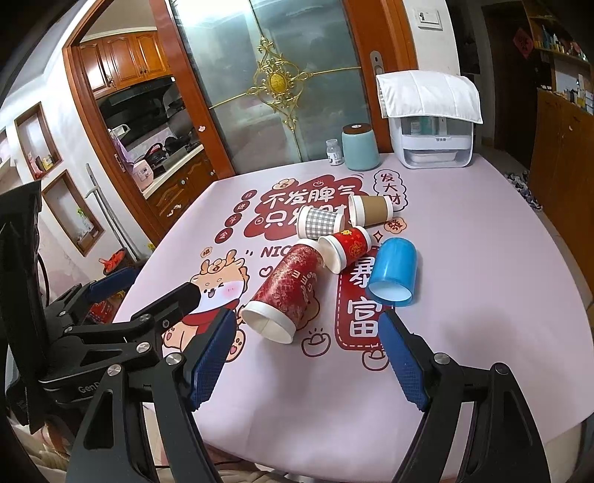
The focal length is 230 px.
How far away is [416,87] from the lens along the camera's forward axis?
0.435 m

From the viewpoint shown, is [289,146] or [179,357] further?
[289,146]

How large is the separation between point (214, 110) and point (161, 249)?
59.7cm

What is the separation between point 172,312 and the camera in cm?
11.8

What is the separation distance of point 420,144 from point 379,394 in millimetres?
626

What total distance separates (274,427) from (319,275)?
27.9 cm

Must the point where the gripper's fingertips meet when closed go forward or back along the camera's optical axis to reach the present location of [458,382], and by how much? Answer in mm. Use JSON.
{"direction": "back", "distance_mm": 70}

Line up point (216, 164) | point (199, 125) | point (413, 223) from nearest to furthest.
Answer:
point (413, 223) < point (199, 125) < point (216, 164)

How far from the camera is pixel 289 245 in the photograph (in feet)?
1.668

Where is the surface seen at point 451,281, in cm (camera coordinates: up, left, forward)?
(-4.6, -25.2, 34.0)

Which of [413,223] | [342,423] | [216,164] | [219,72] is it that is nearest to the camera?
[342,423]

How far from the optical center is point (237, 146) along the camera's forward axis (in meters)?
0.873

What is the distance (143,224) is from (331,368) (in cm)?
156.2

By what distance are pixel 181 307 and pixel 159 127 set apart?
8.815 feet

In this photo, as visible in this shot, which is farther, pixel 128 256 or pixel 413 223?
pixel 128 256

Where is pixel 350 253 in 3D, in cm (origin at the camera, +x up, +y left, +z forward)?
(0.4, -7.4, 38.7)

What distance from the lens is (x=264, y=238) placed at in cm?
55.2

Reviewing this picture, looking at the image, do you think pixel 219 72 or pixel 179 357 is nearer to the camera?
pixel 179 357

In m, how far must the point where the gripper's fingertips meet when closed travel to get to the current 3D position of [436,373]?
0.078

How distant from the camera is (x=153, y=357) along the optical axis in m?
0.079

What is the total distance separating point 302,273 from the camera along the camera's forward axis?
14.04 inches

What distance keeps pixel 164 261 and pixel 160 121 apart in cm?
222.4

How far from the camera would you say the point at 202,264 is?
0.545m

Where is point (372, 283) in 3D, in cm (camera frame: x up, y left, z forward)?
(-4.2, -9.6, 32.8)

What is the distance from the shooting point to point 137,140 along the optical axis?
1.567m

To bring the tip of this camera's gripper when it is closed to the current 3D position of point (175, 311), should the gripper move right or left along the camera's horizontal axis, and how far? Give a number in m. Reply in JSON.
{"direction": "left", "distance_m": 0.083}

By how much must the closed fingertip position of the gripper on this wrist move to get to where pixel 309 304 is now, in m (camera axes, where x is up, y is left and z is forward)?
(-0.048, -0.003, 0.260)
